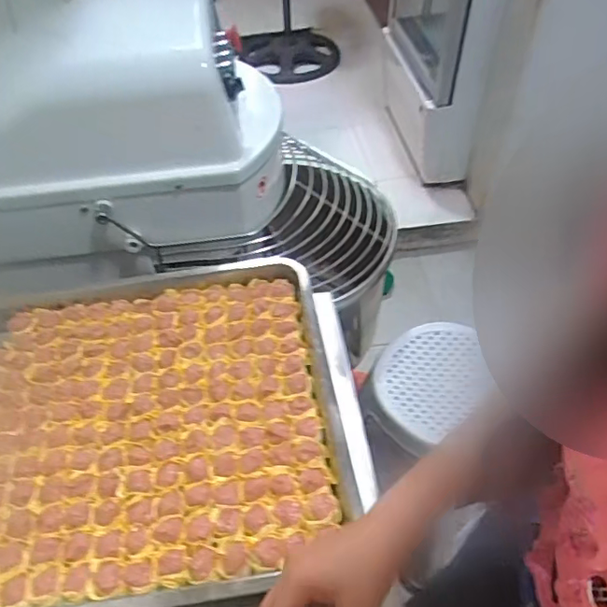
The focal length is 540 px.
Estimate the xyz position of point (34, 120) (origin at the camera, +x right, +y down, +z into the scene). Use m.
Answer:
(-0.383, -0.258, 0.768)

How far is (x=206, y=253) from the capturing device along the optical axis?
86.7cm

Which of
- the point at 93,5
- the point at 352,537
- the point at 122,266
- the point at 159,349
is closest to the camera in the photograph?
the point at 352,537

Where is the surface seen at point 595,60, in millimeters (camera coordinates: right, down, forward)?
(678, -563, 1329)

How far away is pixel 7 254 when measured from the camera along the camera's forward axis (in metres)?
0.823

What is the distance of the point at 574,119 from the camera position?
145.1 centimetres

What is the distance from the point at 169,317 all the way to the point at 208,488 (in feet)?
0.761

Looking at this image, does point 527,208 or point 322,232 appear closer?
point 322,232

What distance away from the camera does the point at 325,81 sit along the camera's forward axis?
8.339 feet

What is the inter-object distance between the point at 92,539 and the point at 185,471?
0.103 m

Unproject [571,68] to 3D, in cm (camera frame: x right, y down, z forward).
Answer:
(62.7, -54.7, 133.4)

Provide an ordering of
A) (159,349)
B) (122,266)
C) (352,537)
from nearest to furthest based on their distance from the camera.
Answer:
(352,537)
(159,349)
(122,266)

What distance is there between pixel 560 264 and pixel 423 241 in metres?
0.422

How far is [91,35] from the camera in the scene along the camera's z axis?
0.692 meters

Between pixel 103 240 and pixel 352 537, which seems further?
pixel 103 240

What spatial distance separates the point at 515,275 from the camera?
1747 mm

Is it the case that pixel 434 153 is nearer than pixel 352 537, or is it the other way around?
pixel 352 537

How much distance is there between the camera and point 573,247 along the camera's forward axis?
1.690 metres

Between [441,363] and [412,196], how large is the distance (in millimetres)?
1007

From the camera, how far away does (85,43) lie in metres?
0.693

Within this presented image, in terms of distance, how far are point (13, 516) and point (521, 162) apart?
1.464 metres

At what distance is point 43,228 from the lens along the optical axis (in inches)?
31.62

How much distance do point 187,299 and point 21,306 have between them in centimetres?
21.4
